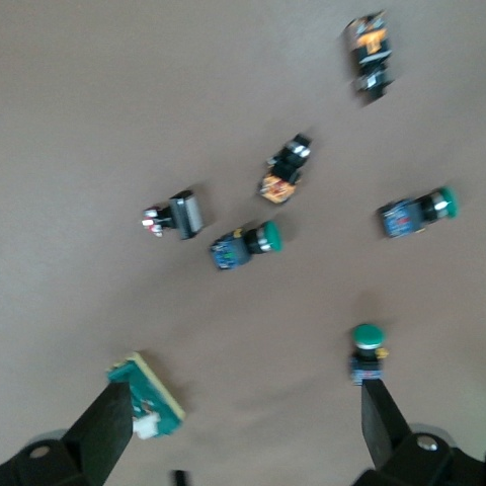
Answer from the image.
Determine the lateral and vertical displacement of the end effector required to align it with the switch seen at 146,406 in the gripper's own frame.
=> 15.3 centimetres to the left, then 19.3 centimetres down.
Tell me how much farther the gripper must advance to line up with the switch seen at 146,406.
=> About 33.2 centimetres.
